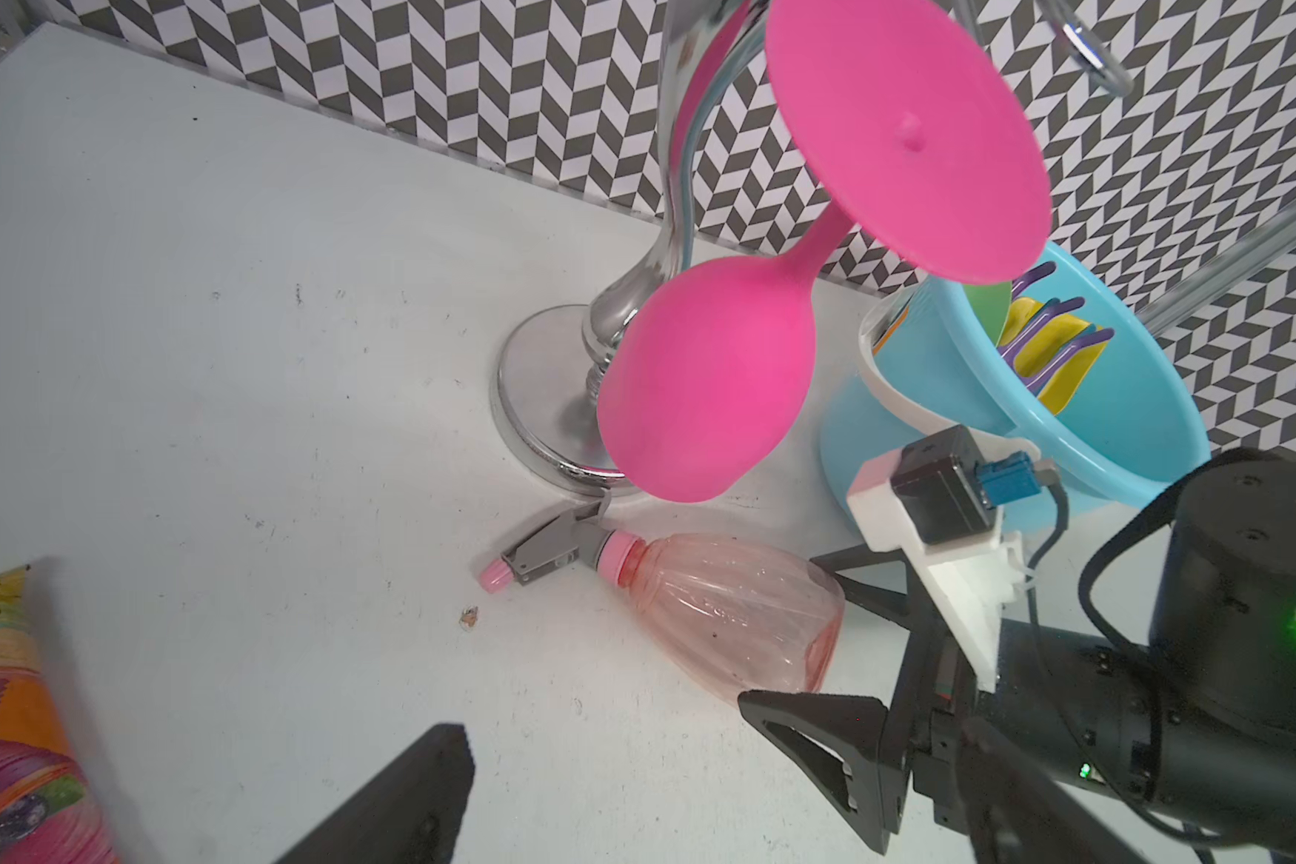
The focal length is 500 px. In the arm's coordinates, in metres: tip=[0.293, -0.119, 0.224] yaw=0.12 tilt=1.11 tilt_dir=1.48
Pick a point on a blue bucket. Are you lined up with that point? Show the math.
Blue bucket: at (1127, 440)
Going straight down, the gripper lands at: (516, 771)
Gap right in the image ≈ 0.368 m
Gap up in the image ≈ 0.185 m
Image right, in the arm's axes = (cos(yaw), sin(yaw)) = (cos(0.12), sin(0.12)) = (0.993, 0.120)
Image up, in the arm's axes = (-sin(yaw), cos(yaw)) = (-0.120, 0.993)
Move = gap right × image right + gap up × image up = 0.368 × (0.993, 0.120) + 0.185 × (-0.120, 0.993) = (0.343, 0.228) m
New position = tip + move = (0.293, -0.119) + (0.343, 0.228) = (0.636, 0.109) m
Distance to move = √(0.343² + 0.228²) = 0.412 m
Lined up (within 0.02 m)? 0.412 ≥ 0.02, so no
